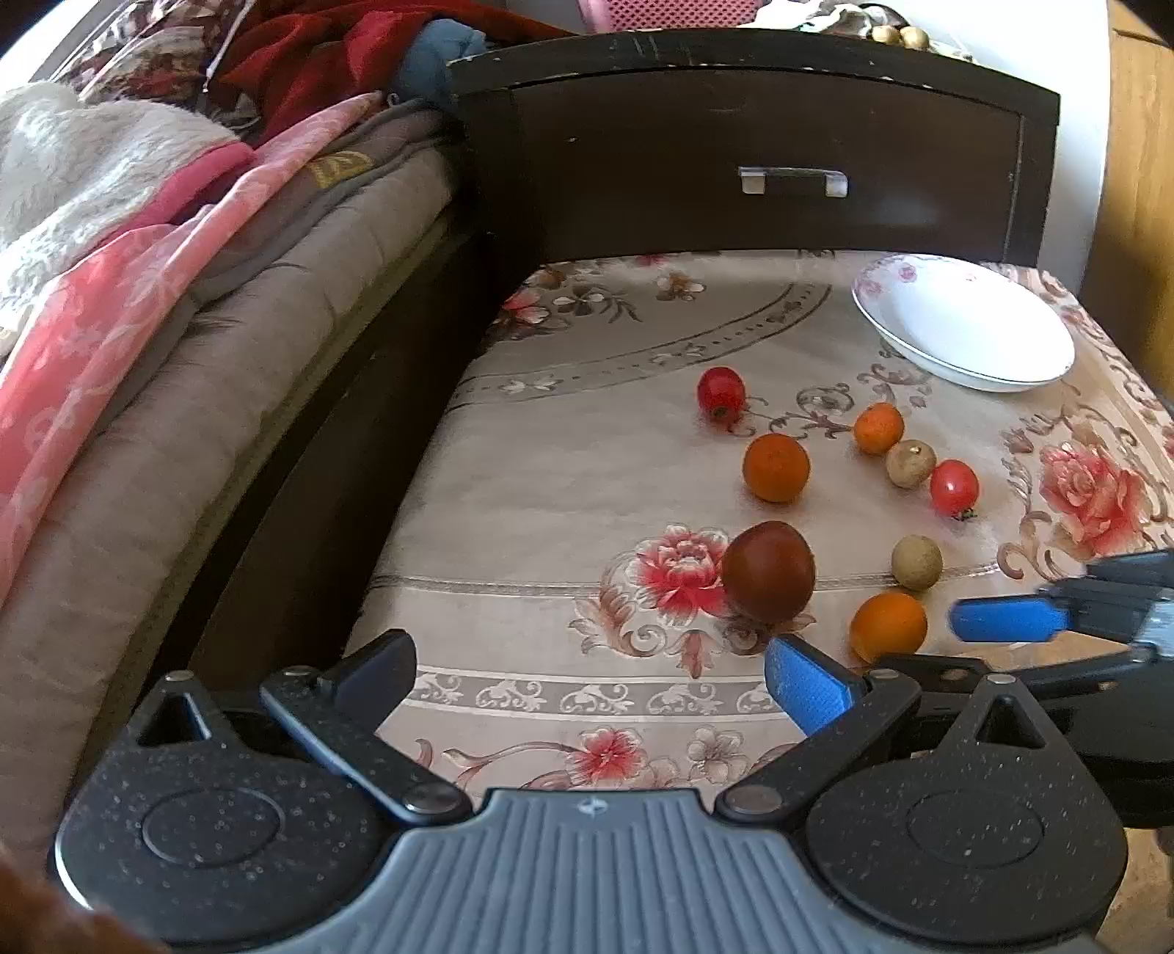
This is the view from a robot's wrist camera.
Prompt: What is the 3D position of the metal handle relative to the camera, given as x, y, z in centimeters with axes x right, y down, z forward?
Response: (13.2, -27.0, 37.3)

